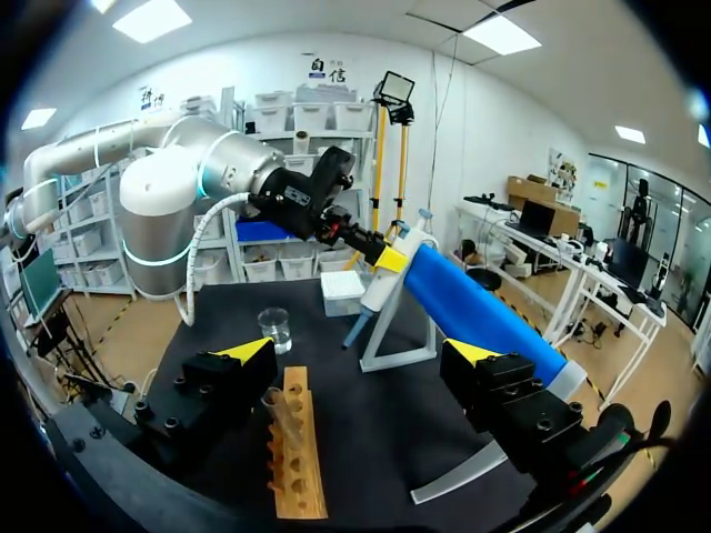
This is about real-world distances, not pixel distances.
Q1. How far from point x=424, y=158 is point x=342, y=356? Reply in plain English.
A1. The distance is about 2.38 m.

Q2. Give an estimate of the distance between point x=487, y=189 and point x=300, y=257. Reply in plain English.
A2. They're about 2.45 m apart.

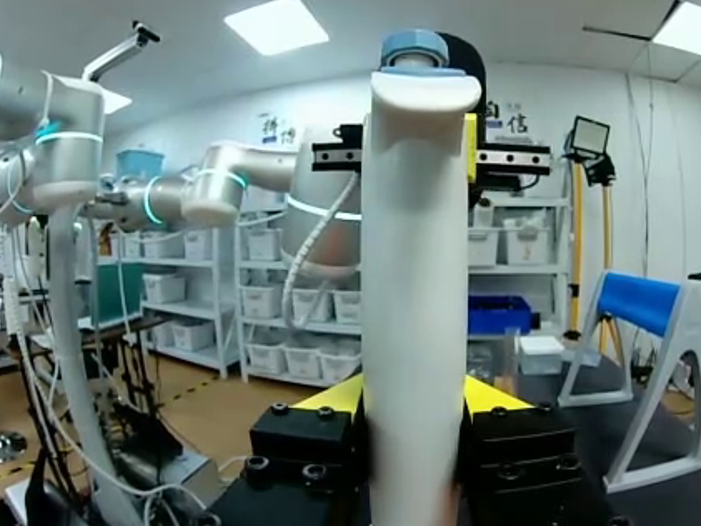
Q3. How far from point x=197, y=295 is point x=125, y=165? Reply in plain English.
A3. The distance is about 1.57 m.

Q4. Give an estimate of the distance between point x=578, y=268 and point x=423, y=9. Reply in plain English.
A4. They're about 1.96 m apart.

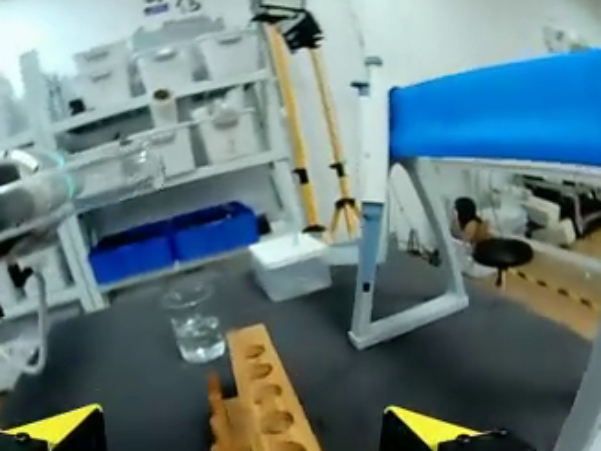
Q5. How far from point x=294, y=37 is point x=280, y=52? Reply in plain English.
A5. The distance is about 0.36 m.

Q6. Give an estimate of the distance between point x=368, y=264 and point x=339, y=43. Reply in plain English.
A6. They're about 2.46 m apart.

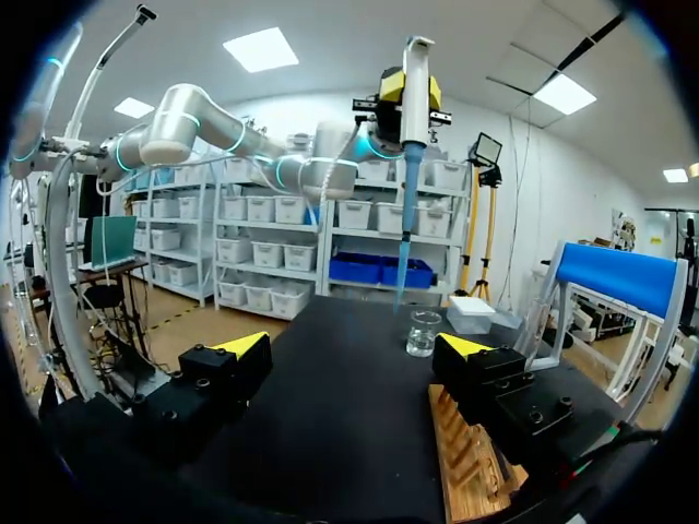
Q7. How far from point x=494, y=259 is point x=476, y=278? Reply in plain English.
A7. The distance is about 0.31 m.

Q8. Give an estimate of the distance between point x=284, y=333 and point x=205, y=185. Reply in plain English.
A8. They're about 2.33 m apart.

